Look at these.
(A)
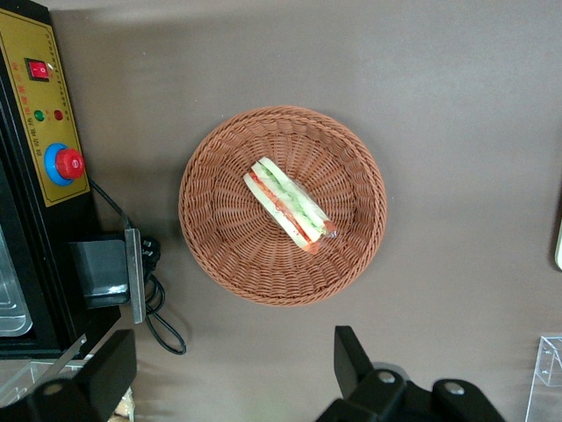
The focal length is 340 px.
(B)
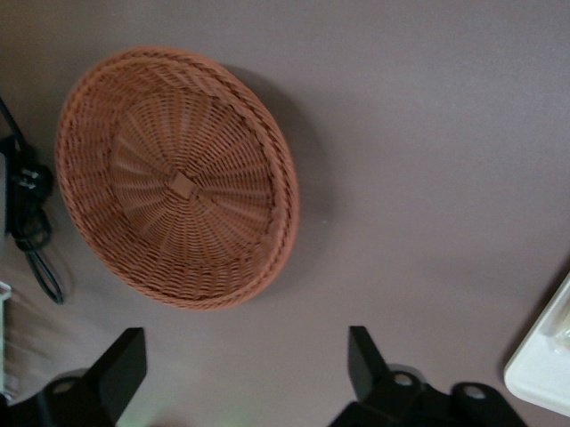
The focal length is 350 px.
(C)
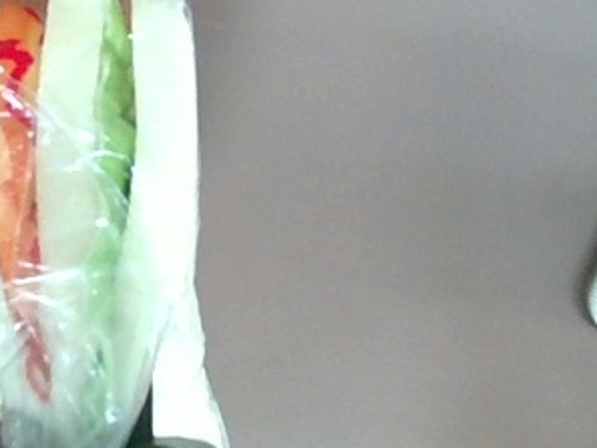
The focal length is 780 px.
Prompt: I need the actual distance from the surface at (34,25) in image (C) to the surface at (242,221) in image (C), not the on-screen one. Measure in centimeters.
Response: ~33.8 cm

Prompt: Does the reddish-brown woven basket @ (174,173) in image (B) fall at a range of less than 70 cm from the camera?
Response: yep

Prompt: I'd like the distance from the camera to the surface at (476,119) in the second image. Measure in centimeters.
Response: ~32.0 cm

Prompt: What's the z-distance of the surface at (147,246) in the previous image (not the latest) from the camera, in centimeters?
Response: ~45.9 cm

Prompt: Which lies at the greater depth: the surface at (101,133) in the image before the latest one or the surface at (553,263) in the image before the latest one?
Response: the surface at (101,133) in the image before the latest one

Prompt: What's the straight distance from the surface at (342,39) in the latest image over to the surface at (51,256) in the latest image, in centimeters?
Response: ~31.7 cm

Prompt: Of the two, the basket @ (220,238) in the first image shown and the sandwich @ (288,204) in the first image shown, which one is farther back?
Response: the basket

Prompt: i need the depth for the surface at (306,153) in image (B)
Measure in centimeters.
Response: ~37.3 cm

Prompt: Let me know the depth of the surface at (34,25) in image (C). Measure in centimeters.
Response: ~12.5 cm

